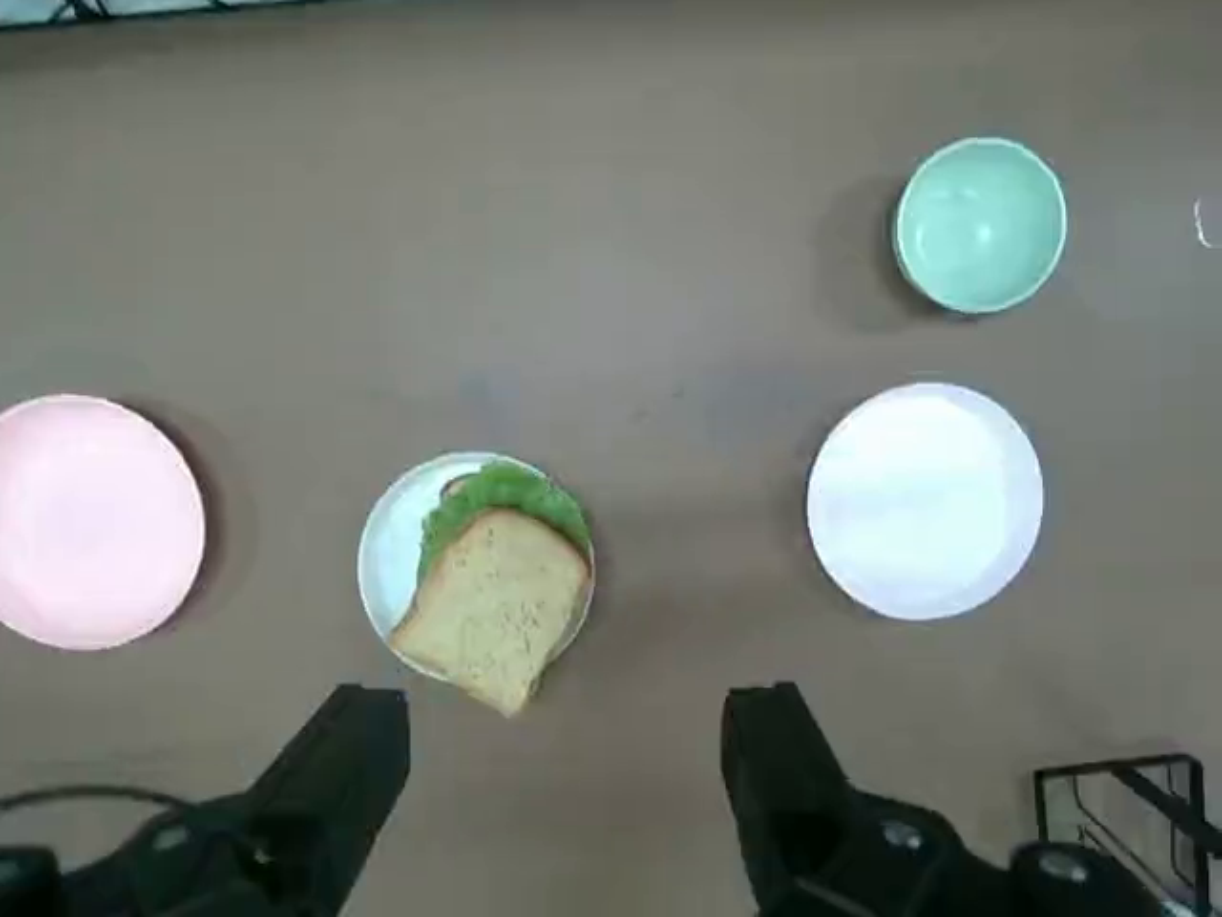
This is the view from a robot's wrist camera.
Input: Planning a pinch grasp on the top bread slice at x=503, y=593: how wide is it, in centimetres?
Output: Approx. 10.8 centimetres.
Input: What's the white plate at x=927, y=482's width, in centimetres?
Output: Approx. 18.5 centimetres.
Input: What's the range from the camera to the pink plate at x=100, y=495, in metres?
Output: Approx. 0.588 metres.
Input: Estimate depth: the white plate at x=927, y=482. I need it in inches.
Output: Approx. 23.0 inches.
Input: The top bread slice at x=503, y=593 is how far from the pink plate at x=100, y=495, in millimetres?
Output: Approx. 345 millimetres.
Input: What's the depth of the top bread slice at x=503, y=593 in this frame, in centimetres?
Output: Approx. 53.0 centimetres.
